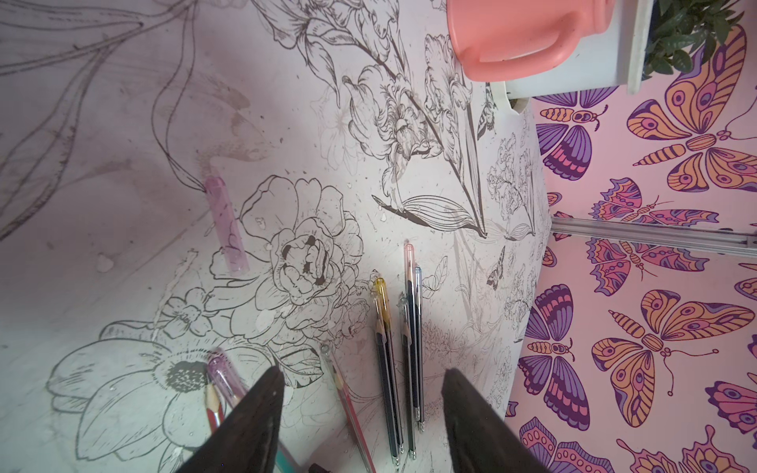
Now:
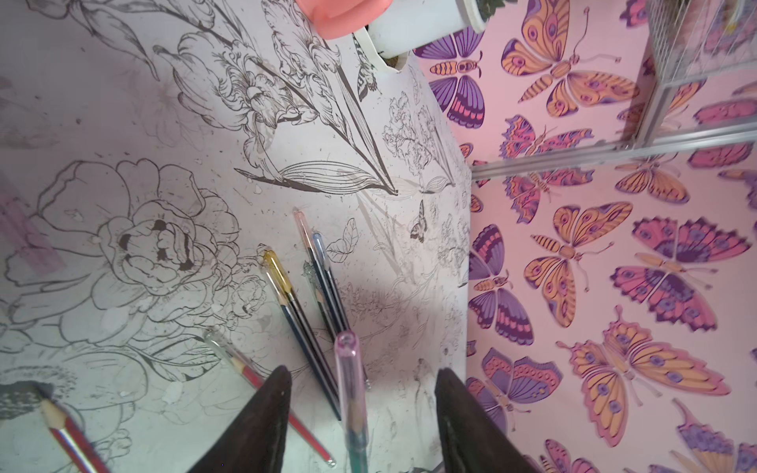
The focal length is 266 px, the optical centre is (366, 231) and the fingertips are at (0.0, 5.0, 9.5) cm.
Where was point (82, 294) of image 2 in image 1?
[250, 294]
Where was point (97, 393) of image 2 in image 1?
[239, 384]
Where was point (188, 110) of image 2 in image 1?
[352, 137]
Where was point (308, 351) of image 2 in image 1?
[386, 381]
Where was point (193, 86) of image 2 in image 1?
[361, 115]
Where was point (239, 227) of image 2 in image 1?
[363, 251]
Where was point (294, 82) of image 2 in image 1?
[432, 116]
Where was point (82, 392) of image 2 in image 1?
[231, 381]
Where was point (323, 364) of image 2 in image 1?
[394, 396]
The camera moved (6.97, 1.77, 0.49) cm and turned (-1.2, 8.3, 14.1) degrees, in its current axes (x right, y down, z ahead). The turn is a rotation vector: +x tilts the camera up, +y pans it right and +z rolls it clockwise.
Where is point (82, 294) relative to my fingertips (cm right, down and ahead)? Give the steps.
Match in image 1: (250, 294)
Lens distortion: small
With the camera's turn undone = (250, 294) rotated by (1.2, -8.3, -14.1) degrees = (222, 326)
Parallax in x = 222 − 82 = 140 px
Pixels from centre = 222 − 366 = -144 px
Depth = (focal length × move right − pixels from centre × move ahead) / parallax = (266 × 6.97 − (-144) × 0.49) / 140 = (1854.02 − (-70.56)) / 140 = 1924.58 / 140 = 13.7 cm
Right of the camera = (x − centre x) × depth / focal length = (82 − 366) × 13.7 / 266 = -14.6 cm
Down from the camera = (y − centre y) × depth / focal length = (294 − 231) × 13.7 / 266 = 3.2 cm
From the fingertips = (right, down, depth) − fingertips = (-14.6, 3.2, 13.7) − (0.0, 5.0, 9.5) = (-14.6, -1.8, 4.2) cm
Between the fingers? no
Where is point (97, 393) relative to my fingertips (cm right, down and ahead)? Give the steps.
Match in image 1: (239, 384)
Lens distortion: small
With the camera's turn undone = (239, 384) rotated by (1.2, -8.3, -14.1) degrees = (235, 420)
Parallax in x = 235 − 97 = 138 px
Pixels from centre = 235 − 366 = -131 px
Depth = (focal length × move right − pixels from centre × move ahead) / parallax = (266 × 6.97 − (-131) × 0.49) / 138 = (1854.02 − (-64.19)) / 138 = 1918.21 / 138 = 13.9 cm
Right of the camera ≈ -14.1 cm
Down from the camera ≈ 8.0 cm
From the fingertips = (right, down, depth) − fingertips = (-14.1, 8.0, 13.9) − (0.0, 5.0, 9.5) = (-14.1, 3.0, 4.4) cm
Between the fingers? no
